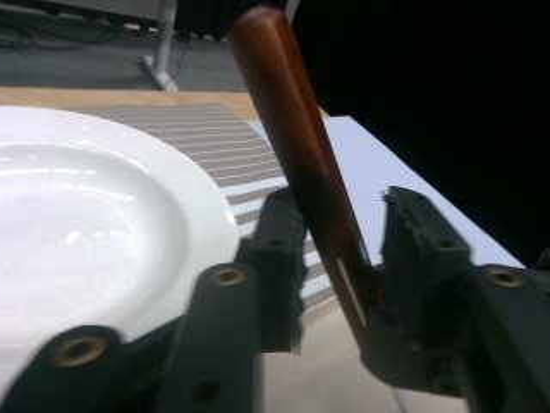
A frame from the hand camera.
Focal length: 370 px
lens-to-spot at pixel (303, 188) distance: 9.8 cm
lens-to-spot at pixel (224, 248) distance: 23.8 cm
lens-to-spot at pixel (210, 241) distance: 24.2 cm
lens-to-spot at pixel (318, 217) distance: 10.7 cm
